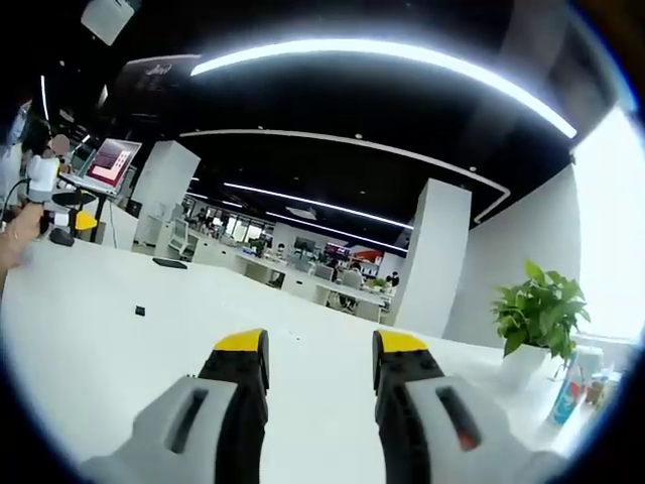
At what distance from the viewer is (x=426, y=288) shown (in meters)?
2.342

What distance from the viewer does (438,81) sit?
48.37 inches

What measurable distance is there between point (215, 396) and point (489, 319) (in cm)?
282.5

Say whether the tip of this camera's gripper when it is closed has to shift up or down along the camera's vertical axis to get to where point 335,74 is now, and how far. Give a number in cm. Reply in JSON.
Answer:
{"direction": "up", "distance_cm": 165.7}

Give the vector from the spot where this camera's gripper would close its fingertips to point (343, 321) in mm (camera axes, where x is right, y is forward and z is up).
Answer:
(72, 696, -278)

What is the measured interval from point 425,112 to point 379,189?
1.901 meters

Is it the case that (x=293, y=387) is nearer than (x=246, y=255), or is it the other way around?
(x=293, y=387)

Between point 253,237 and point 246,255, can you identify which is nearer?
point 246,255

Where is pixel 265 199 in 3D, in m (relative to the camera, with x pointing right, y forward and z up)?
(-1.222, 4.371, 0.871)

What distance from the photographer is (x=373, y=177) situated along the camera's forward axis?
3263mm

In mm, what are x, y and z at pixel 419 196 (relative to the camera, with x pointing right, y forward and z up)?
(1593, 3182, 719)

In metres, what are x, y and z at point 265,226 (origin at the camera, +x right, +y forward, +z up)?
(-1.193, 4.318, 0.282)

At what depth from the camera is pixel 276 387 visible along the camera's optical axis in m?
0.254

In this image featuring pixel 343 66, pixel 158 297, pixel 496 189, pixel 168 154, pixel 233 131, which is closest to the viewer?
pixel 158 297

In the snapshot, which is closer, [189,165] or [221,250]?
[221,250]

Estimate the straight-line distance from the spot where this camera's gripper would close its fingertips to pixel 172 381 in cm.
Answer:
22.9

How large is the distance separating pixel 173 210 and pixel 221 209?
1.259 metres

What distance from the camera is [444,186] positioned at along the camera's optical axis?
2.504m

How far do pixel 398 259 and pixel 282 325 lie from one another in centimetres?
406.2

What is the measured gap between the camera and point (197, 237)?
9.205 ft

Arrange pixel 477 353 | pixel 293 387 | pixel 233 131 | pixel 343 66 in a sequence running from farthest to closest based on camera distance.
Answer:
pixel 233 131
pixel 343 66
pixel 477 353
pixel 293 387

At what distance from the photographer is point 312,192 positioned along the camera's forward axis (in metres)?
4.402

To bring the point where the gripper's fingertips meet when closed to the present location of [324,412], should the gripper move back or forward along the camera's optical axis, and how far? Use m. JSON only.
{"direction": "forward", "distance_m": 0.091}

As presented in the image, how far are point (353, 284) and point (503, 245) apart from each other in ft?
9.482

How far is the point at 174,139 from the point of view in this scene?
3.459 meters

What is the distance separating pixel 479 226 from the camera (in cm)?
291.8

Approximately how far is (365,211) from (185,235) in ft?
11.339
